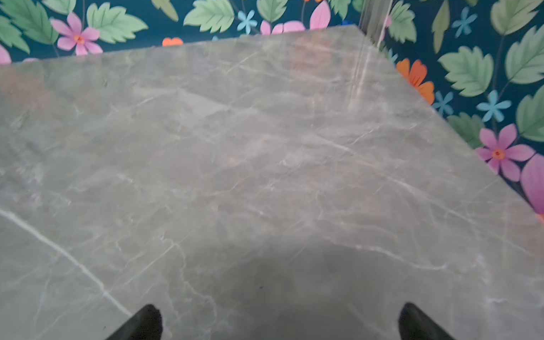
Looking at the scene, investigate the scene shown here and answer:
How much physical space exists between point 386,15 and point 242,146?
1.104ft

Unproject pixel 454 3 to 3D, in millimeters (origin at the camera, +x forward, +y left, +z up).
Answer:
(291, -215, 184)

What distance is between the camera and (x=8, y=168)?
0.22 m

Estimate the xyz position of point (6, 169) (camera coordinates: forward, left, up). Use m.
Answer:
(0.218, 0.241, 0.000)

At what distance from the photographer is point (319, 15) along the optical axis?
39.7 centimetres

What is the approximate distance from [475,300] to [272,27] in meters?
0.40

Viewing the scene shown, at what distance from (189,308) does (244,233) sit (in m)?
0.06

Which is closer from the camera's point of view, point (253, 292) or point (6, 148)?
point (253, 292)

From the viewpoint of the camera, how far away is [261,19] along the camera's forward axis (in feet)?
1.26

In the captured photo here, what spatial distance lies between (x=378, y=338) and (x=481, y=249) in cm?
10.2

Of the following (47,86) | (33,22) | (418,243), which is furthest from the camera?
(33,22)

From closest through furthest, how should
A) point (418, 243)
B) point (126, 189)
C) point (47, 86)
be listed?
point (418, 243), point (126, 189), point (47, 86)

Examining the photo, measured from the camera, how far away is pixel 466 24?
0.919 feet

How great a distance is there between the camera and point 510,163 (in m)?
0.25

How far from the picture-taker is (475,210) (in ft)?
0.63

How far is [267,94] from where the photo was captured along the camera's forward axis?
28.8 cm

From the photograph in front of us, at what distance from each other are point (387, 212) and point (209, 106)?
8.15 inches

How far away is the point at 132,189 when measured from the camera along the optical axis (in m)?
0.20

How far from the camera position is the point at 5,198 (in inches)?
7.81

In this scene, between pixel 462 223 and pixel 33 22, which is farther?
pixel 33 22

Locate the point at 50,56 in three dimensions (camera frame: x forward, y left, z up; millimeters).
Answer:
(361, 328, 157)

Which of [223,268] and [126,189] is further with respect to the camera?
[126,189]

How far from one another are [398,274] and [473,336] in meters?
0.05
